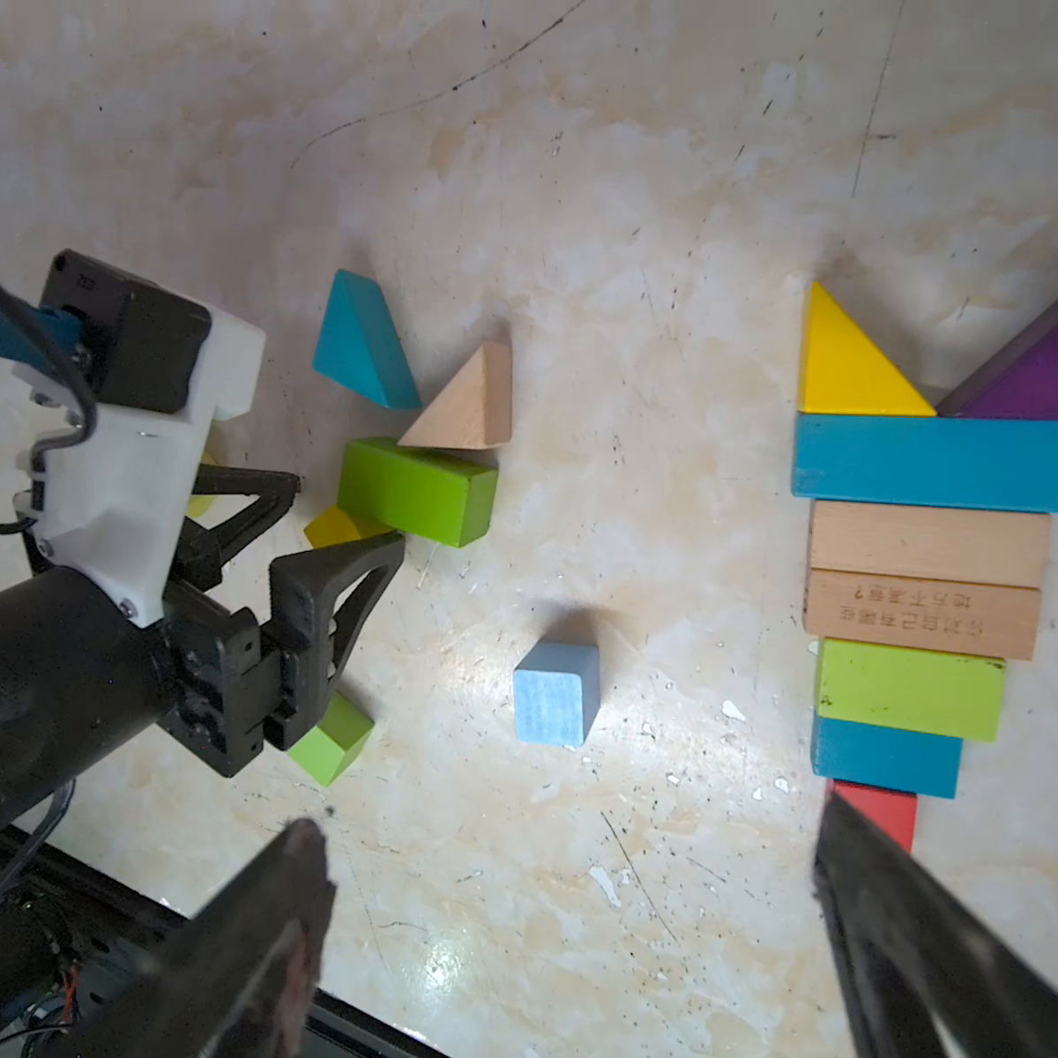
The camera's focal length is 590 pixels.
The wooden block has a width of 1.0 inches.
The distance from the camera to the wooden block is 8.4 inches.
